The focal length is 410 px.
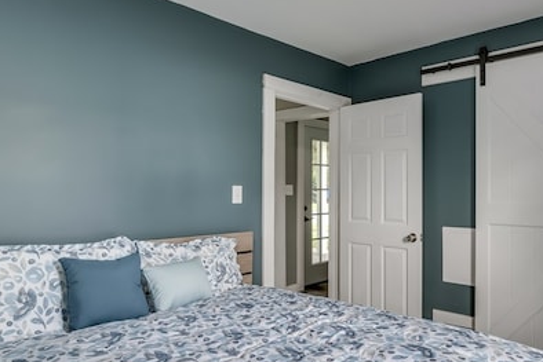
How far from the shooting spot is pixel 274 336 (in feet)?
5.67

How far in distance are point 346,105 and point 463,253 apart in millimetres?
1814

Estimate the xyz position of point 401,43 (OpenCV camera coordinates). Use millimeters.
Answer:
(1125, -1181, 3426)

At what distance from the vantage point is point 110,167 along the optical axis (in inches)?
102

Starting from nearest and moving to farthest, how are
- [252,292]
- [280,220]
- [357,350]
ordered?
[357,350] < [252,292] < [280,220]

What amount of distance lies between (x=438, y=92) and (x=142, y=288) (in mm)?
2697

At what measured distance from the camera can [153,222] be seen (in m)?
2.75

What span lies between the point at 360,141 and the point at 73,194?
234 cm

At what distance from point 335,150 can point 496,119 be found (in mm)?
1518

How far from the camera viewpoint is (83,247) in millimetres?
2265

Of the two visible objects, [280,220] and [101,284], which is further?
[280,220]

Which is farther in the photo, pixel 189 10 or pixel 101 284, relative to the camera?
pixel 189 10

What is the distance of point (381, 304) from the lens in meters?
3.54

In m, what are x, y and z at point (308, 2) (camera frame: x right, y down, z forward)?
(0.26, -1.19, 2.75)

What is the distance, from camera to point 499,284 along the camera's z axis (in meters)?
2.89

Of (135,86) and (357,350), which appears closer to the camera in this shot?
(357,350)

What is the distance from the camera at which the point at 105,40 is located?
8.50 ft

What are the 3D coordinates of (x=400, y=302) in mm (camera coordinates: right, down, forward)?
(1113, 1043, 3391)

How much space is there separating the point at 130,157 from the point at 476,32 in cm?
270

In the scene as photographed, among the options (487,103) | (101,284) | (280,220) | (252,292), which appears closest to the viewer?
(101,284)

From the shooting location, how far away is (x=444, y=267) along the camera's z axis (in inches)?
128

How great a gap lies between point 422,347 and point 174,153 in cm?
200

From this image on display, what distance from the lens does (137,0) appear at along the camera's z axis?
8.96ft
